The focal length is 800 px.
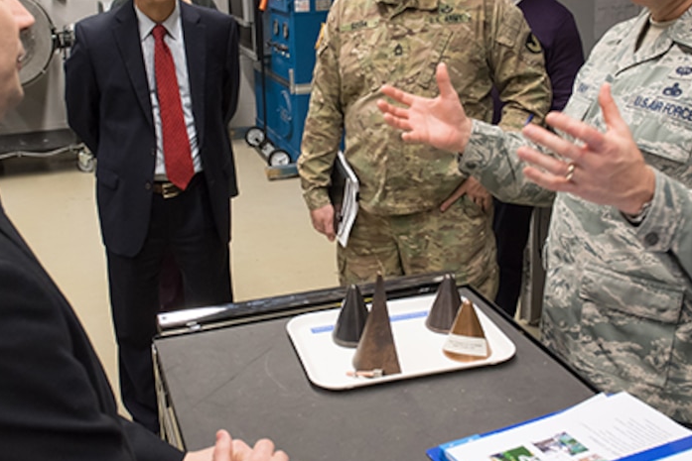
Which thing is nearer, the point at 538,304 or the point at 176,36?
the point at 176,36

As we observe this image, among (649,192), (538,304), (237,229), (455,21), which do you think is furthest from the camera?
(237,229)

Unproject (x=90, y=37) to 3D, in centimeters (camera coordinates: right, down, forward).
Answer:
(-82, -62, 251)

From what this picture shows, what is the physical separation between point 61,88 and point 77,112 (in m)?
3.93

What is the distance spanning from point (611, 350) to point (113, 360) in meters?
2.24

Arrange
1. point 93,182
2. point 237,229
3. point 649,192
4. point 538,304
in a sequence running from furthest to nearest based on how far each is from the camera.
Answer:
1. point 93,182
2. point 237,229
3. point 538,304
4. point 649,192

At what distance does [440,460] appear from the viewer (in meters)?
1.15

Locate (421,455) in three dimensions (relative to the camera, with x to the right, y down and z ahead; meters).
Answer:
(0.11, 0.32, 1.17)

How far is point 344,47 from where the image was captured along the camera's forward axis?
7.75 ft

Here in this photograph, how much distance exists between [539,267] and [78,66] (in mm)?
1960

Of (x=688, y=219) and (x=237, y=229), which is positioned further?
(x=237, y=229)

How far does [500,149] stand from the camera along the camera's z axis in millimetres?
1664

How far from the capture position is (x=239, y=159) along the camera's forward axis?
6.19 meters

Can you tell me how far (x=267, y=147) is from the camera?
20.1 ft

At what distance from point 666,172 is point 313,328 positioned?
710mm

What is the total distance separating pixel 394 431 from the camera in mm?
1230

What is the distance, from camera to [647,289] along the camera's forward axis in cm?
155

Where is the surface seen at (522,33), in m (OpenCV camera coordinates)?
(0.51, -0.57, 2.33)

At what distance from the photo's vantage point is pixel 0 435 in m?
0.71

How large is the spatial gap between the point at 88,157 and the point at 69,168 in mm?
271

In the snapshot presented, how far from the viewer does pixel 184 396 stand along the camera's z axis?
133cm

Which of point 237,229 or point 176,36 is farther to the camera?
point 237,229

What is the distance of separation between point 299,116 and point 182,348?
4185 millimetres
